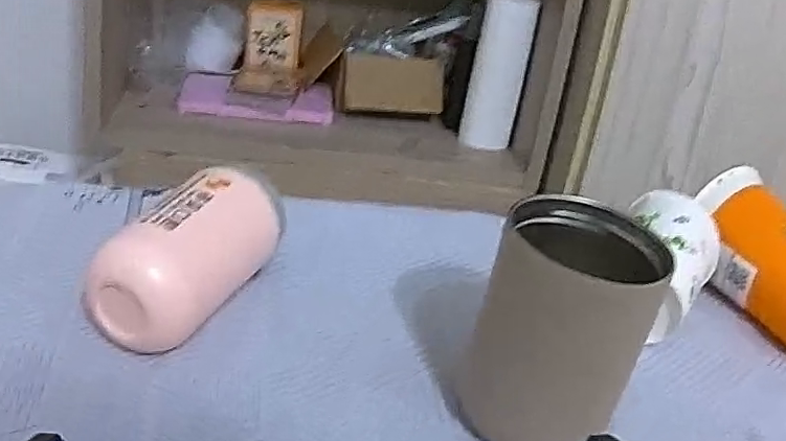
1. Which direction should the taupe cup seen at (577, 286) be pushed, away from the camera or toward the camera, so it ends up the same distance from the lens as the orange paper cup seen at (775, 272)?
away from the camera
2. Would it be wrong to deny that the taupe cup seen at (577, 286) is to the left of the pink tumbler seen at (170, 268), from the camera's perspective?
no
3. Suppose someone mistakenly exchanged the positions of the taupe cup seen at (577, 286) and the orange paper cup seen at (775, 272). Would the taupe cup seen at (577, 286) end up on the right or left of the orange paper cup seen at (775, 272) from this camera's view?
right
4. Moving at the same steady speed straight from the camera, which could the gripper reach last, the white printed paper cup seen at (670, 211) or the taupe cup seen at (577, 286)?
the white printed paper cup
5. If my eyes are on the pink tumbler seen at (170, 268) and I'm where the camera is, should I glance left or right to spot the orange paper cup seen at (775, 272)?
right
